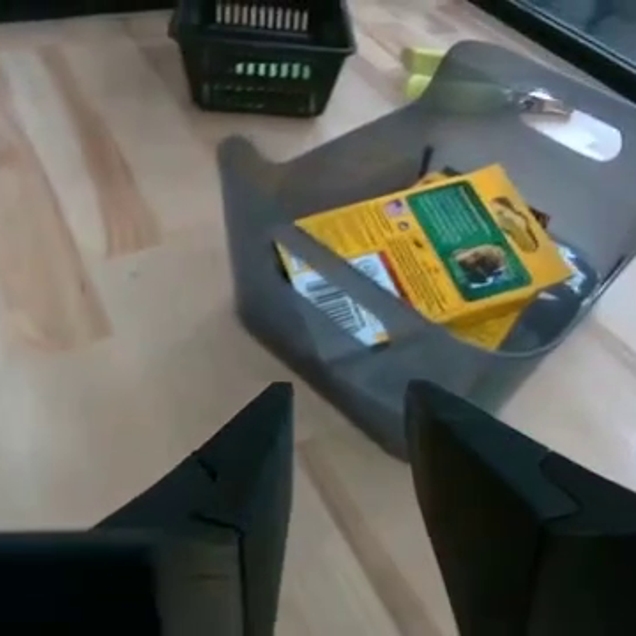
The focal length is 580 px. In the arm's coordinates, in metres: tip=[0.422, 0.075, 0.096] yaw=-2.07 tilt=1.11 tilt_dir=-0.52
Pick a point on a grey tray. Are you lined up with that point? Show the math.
Grey tray: at (610, 200)
Where the gripper would land if lowered straight down: (319, 596)
Gap right in the picture: about 0.150 m
Gap up in the picture: about 0.185 m
Picture right, in the arm's axes = (cos(yaw), sin(yaw)) = (cos(-2.07), sin(-2.07)) = (-0.479, -0.878)
Picture up, in the arm's axes = (-sin(yaw), cos(yaw)) = (0.878, -0.479)
Move = gap right * picture right + gap up * picture up = 0.150 * (-0.479, -0.878) + 0.185 * (0.878, -0.479) = (0.091, -0.220) m
Goal = tip + move = (0.422, 0.075) + (0.091, -0.220) = (0.513, -0.145) m
Distance to move = sqrt(0.091^2 + (-0.220)^2) = 0.238 m
Lined up (within 0.02 m)? 0.238 >= 0.02, so no
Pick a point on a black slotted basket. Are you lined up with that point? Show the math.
Black slotted basket: at (264, 46)
Where the gripper would land if lowered straight down: (319, 596)
Gap right in the picture: about -0.035 m
Gap up in the picture: about 0.292 m
Picture right, in the arm's axes = (cos(yaw), sin(yaw)) = (cos(-2.07), sin(-2.07)) = (-0.479, -0.878)
Picture up, in the arm's axes = (-sin(yaw), cos(yaw)) = (0.878, -0.479)
Move = gap right * picture right + gap up * picture up = -0.035 * (-0.479, -0.878) + 0.292 * (0.878, -0.479) = (0.273, -0.109) m
Goal = tip + move = (0.422, 0.075) + (0.273, -0.109) = (0.695, -0.034) m
Distance to move = sqrt(0.273^2 + (-0.109)^2) = 0.294 m
Lined up (within 0.02 m)? 0.294 >= 0.02, so no
